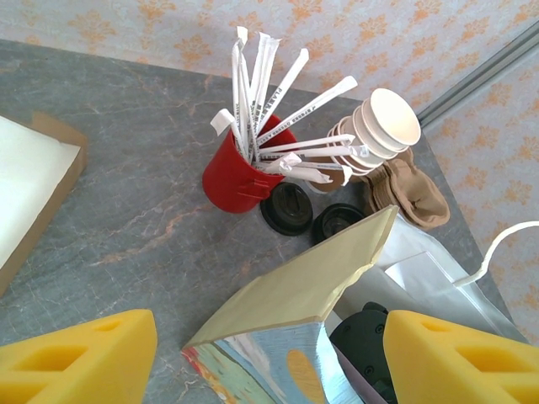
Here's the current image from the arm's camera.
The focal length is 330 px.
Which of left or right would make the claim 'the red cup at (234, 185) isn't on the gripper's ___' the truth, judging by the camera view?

Right

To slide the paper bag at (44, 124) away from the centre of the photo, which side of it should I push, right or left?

Right

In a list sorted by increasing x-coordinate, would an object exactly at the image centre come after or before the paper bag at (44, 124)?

After

